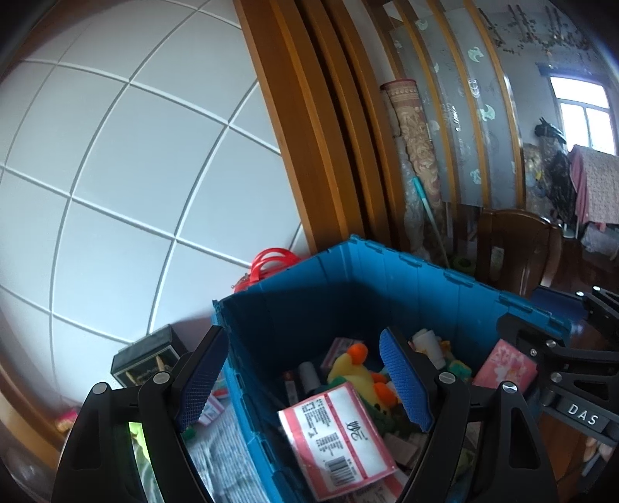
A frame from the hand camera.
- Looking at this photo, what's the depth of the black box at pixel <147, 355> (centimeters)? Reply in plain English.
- I'd say 59.8 centimeters.
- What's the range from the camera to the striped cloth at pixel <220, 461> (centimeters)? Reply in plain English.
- Roughly 41.5 centimeters.
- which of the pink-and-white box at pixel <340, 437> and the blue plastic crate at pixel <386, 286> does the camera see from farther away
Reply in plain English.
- It's the blue plastic crate.
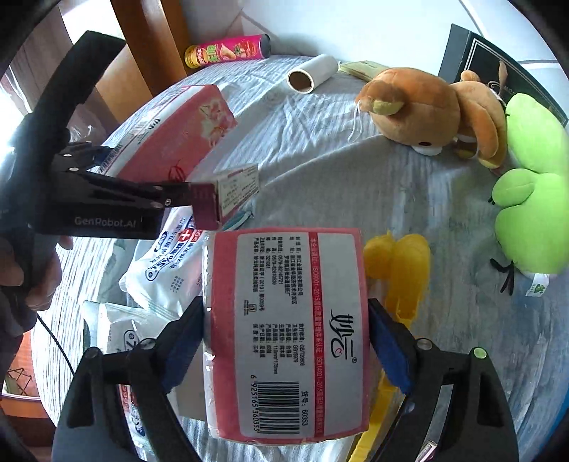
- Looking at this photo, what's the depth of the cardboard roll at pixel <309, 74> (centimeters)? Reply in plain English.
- I'd say 24.6 centimeters.
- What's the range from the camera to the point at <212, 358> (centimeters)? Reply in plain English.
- Roughly 8.8 centimeters.
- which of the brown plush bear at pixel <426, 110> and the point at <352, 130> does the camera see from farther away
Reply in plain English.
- It's the point at <352, 130>.
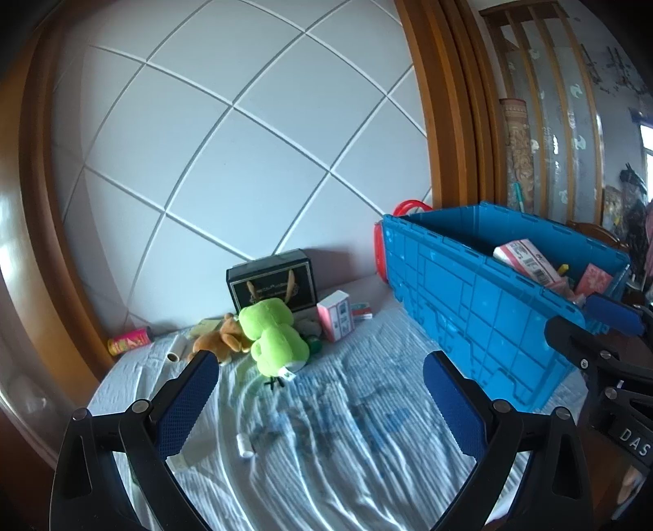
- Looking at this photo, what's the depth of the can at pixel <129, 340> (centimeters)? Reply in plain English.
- I'd say 72.9 centimeters.
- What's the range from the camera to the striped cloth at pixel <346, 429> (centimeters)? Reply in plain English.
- Roughly 43.5 centimeters.
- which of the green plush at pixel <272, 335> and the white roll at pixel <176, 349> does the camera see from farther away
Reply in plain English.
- It's the white roll.
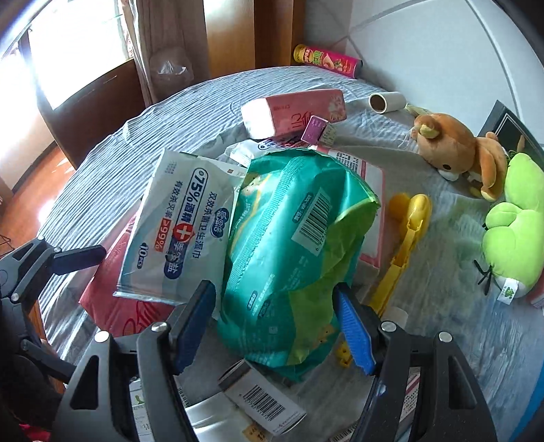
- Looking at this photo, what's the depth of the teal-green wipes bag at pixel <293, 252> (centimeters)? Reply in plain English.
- I'd say 10.3 centimeters.
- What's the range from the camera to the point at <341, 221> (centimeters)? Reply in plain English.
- Roughly 10.8 centimeters.
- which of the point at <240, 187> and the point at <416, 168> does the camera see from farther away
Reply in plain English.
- It's the point at <416, 168>.
